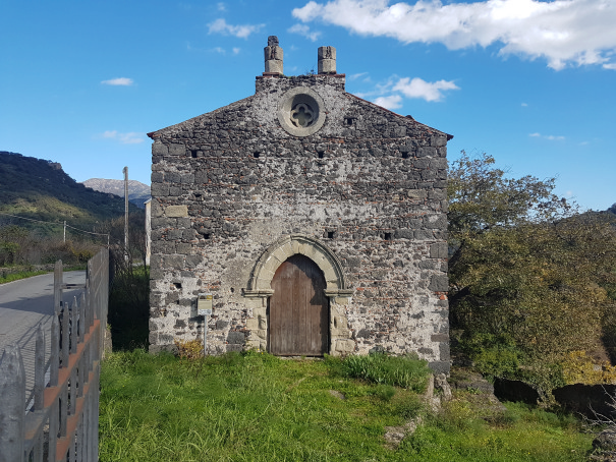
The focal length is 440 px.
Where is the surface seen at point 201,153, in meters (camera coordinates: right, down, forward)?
(-2.33, -1.70, 9.55)

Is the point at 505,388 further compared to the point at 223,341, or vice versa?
the point at 505,388

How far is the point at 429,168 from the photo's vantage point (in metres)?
9.37

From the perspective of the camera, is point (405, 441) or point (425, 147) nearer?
point (405, 441)

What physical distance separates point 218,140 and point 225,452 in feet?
21.0

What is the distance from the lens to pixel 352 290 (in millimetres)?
9312

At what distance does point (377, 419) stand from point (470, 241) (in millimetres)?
5879

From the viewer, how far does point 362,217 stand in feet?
30.8

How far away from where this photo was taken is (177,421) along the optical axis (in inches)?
227

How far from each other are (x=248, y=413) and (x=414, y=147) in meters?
6.26

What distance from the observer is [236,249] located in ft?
31.0

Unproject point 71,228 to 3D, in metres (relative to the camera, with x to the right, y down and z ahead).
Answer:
(-18.71, -0.20, 34.75)

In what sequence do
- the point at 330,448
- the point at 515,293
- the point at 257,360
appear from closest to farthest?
1. the point at 330,448
2. the point at 257,360
3. the point at 515,293

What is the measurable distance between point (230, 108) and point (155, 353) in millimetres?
5503

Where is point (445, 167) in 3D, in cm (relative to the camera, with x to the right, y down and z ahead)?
(293, -136, 935)

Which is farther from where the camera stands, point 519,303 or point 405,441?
point 519,303

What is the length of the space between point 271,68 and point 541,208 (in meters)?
9.84

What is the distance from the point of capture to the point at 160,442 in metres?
5.32

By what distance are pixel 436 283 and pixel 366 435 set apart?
161 inches

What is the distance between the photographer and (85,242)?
97.5 feet

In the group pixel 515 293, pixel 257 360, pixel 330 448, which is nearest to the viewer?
pixel 330 448

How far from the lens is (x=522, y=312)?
409 inches

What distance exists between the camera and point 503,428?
24.8 feet
